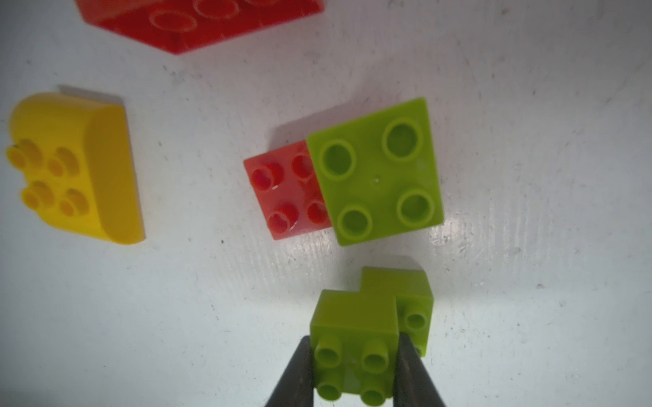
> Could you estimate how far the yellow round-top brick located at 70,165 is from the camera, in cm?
Approximately 9.0 centimeters.
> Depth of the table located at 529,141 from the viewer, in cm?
Close to 8.6 centimeters.
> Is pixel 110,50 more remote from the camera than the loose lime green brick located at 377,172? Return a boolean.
True
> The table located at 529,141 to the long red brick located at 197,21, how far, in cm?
12.5 centimeters or so.
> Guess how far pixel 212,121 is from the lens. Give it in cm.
Maybe 9.6 centimeters.
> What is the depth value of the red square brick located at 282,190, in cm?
Maybe 8.5 centimeters.
